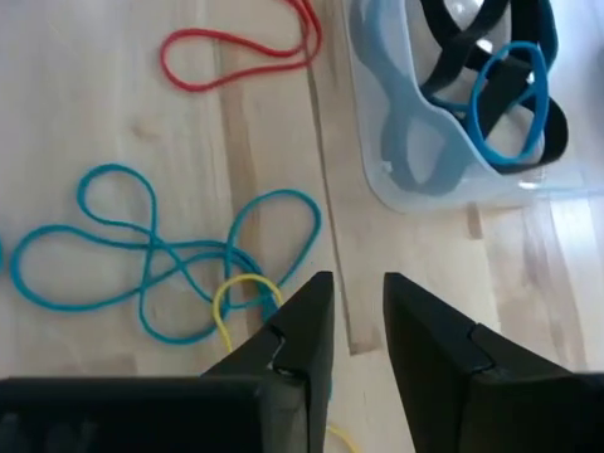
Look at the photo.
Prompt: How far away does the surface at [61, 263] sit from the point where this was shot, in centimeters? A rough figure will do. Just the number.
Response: 16

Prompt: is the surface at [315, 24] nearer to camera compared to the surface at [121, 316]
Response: Nope

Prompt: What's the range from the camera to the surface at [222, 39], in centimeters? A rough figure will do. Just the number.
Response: 19

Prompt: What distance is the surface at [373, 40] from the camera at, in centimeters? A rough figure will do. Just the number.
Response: 20

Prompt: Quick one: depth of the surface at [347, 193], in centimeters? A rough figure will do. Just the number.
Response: 20

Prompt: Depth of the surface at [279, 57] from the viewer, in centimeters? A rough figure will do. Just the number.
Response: 20

